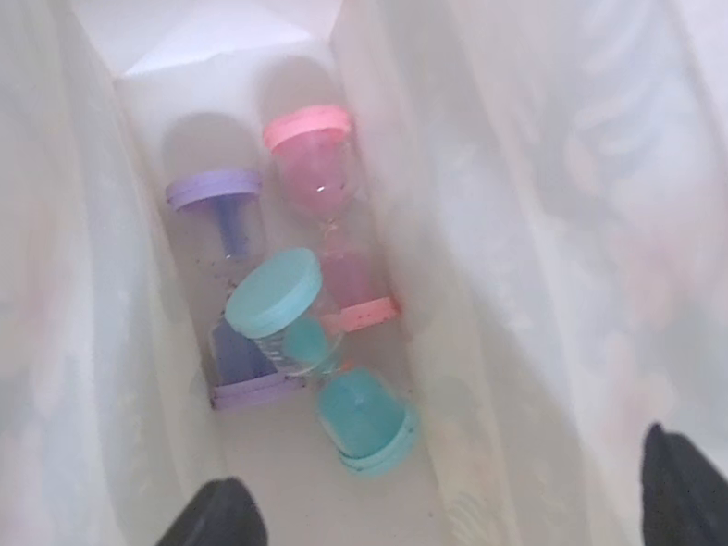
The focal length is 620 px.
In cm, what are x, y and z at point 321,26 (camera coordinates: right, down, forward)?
(-1.9, -11.1, 31.4)

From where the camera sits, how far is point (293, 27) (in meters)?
0.310

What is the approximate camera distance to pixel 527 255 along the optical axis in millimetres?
203

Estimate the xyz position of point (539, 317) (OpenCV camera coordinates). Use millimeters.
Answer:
(59, 14, 203)

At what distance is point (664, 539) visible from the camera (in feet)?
0.267

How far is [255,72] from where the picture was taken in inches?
12.48

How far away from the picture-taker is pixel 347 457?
0.302m

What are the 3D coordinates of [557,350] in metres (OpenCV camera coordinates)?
(0.064, 0.024, 0.198)

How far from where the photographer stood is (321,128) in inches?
12.02

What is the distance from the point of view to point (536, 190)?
19.1 cm

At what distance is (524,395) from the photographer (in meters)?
0.222

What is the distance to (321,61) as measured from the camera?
0.325 m
